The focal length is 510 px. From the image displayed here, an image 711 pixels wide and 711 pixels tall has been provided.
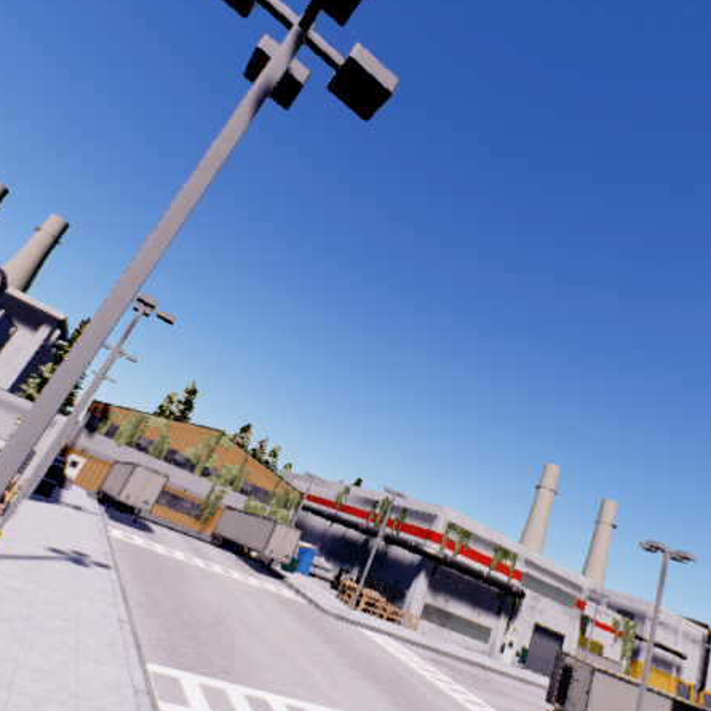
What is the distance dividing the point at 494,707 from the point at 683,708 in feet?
41.0

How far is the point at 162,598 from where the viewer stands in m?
22.8

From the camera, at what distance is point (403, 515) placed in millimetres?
53973

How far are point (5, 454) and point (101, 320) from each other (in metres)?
1.27

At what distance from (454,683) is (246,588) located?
14.0 metres

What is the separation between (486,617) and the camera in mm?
49776

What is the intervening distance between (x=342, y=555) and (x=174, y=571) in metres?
33.7

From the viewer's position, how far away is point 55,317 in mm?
65438

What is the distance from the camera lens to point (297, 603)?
36.0m

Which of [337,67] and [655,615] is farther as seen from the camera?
[655,615]

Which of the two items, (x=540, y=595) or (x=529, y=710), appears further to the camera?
(x=540, y=595)

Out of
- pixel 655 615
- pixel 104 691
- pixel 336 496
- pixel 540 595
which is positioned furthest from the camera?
pixel 336 496

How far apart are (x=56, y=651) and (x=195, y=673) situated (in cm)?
441

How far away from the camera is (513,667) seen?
48407 millimetres

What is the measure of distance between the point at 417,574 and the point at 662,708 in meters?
22.1

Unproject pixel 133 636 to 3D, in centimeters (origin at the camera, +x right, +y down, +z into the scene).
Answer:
(-671, 867, 1654)

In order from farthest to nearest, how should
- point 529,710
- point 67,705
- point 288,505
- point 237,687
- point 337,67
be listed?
point 288,505
point 529,710
point 237,687
point 67,705
point 337,67

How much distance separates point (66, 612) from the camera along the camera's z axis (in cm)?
1570

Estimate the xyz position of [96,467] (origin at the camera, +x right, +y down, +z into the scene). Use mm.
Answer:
(-24662, 10851, 52172)

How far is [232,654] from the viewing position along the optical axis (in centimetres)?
1894

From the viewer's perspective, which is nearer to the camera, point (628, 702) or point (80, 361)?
point (80, 361)

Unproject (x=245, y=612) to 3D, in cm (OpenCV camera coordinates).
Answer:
(-537, 1295, 2646)

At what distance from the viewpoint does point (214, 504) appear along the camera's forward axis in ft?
185
